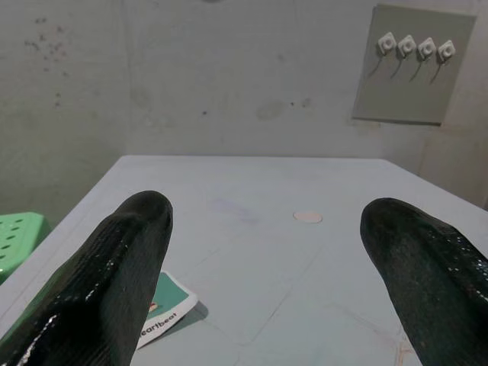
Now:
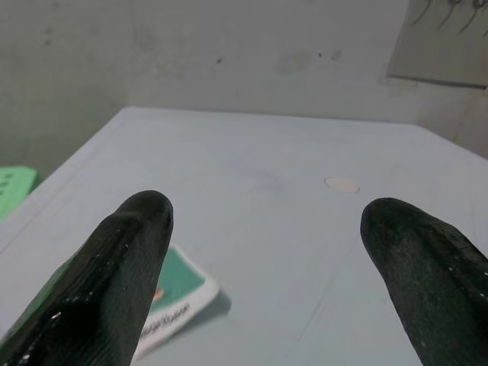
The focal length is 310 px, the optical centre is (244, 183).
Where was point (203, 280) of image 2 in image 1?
[186, 295]
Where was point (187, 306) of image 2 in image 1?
[174, 314]
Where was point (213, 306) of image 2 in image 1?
[194, 314]
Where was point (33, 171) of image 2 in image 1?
[41, 216]
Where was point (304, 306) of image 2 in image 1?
[263, 311]
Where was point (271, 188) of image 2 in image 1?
[247, 223]
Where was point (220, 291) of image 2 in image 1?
[199, 302]
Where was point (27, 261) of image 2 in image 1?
hidden
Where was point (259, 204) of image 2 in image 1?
[235, 236]
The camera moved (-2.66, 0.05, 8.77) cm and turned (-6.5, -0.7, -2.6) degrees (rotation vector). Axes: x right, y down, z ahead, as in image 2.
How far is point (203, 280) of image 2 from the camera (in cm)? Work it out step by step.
In image 1: (186, 295)
Lens distortion: small
Corrected for the turn = (186, 295) rotated by (6.5, 0.7, 2.6) degrees = (188, 254)
Shift in y = 254 - 280 = -26 px
Pixels from centre = 254 - 183 = 71 px
Depth = (focal length * move down - pixels from centre * move ahead) / shift = (310 * 0.05 - 71 * 8.77) / (-26) = (15.5 - 622.67) / (-26) = -607.17 / (-26) = 23.4 cm
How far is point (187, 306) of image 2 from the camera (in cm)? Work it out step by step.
In image 1: (174, 314)
Lens distortion: small
Corrected for the turn = (174, 314) rotated by (6.5, 0.7, 2.6) degrees = (176, 271)
Shift in y = 271 - 306 = -35 px
Pixels from centre = 271 - 183 = 88 px
Depth = (focal length * move down - pixels from centre * move ahead) / shift = (310 * 0.05 - 88 * 8.77) / (-35) = (15.5 - 771.76) / (-35) = -756.26 / (-35) = 21.6 cm
